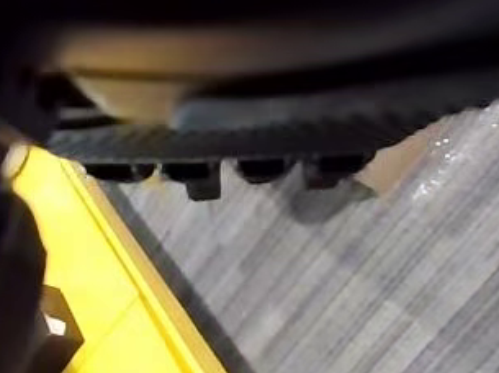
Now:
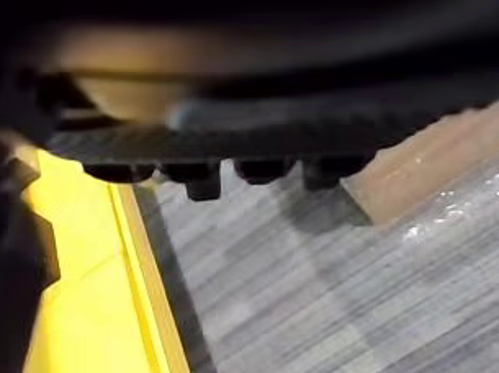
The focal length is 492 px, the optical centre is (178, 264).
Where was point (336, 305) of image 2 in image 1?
[366, 286]
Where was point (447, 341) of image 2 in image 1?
[491, 287]
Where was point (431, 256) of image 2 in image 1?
[446, 207]
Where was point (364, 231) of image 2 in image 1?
[370, 204]
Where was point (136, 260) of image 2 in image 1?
[155, 299]
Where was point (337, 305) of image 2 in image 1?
[367, 285]
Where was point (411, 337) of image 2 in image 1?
[453, 294]
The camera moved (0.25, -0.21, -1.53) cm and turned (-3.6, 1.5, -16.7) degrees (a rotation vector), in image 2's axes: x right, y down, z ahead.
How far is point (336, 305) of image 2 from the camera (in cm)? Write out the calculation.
In image 1: (366, 286)
Lens distortion: small
Without the rotation = (366, 286) rotated by (3.6, -1.5, 16.7) degrees = (341, 306)
Shift in x = 341 - 336 = 5 px, too small to triangulate
Estimated depth ≈ 66.6 cm
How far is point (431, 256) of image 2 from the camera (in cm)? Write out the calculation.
In image 1: (446, 207)
Lens distortion: small
Without the rotation = (446, 207) rotated by (3.6, -1.5, 16.7) degrees = (440, 254)
Shift in x = 440 - 431 = 9 px, too small to triangulate
Estimated depth ≈ 62.6 cm
